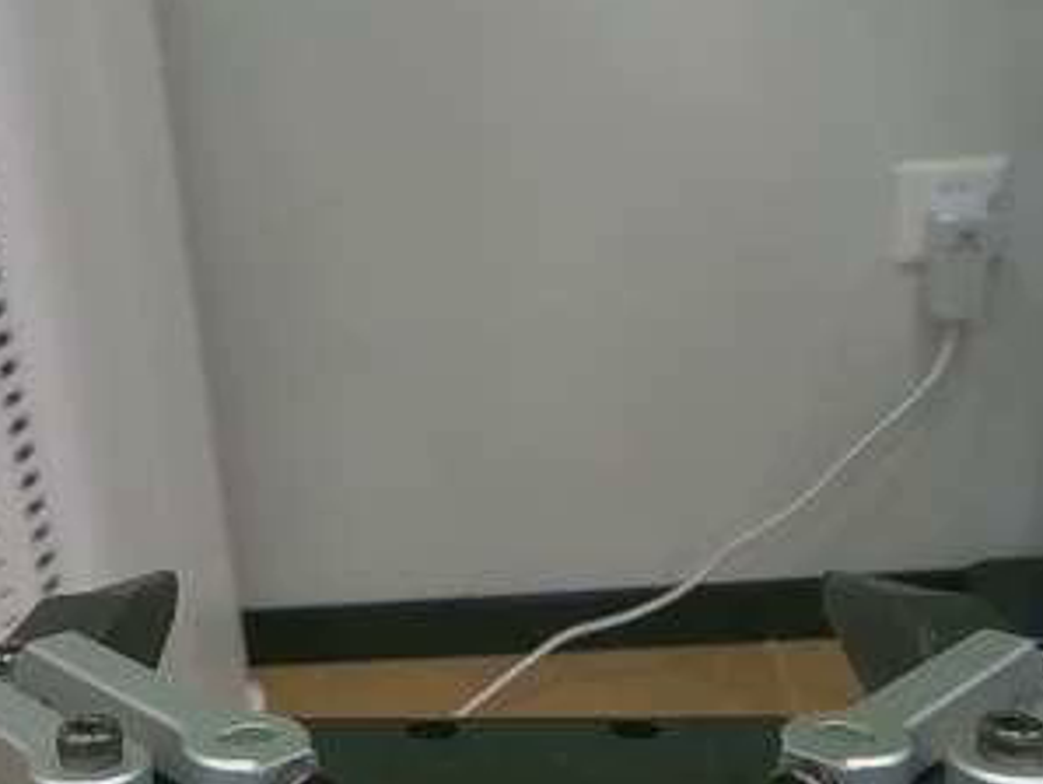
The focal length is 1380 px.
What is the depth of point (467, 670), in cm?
121.9
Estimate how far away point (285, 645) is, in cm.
124.0
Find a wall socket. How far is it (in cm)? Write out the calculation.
Position in the image: (967, 190)
Opposite edges: (897, 210), (1006, 210)
Apparent span = 1006 - 897 = 109 px
Physical span ≈ 8.1 cm
Depth = focal length * physical span / apparent span = 1380 * 8.1 / 109 = 102.6 cm
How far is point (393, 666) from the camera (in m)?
1.232
